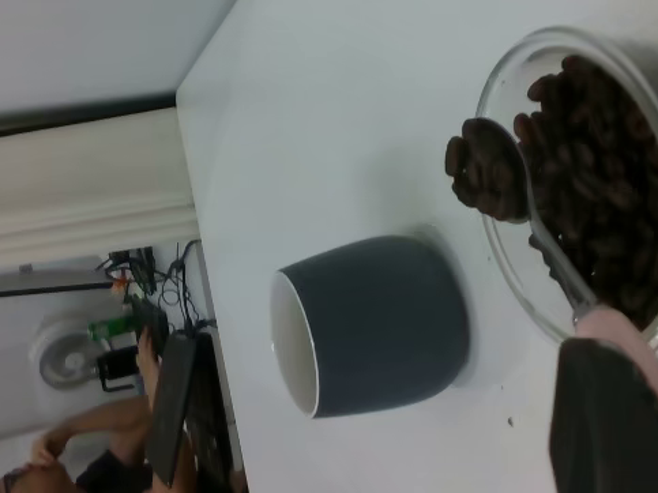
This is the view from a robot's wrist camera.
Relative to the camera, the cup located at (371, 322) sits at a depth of 41.5 centimeters.
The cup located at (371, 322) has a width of 11.2 centimeters.
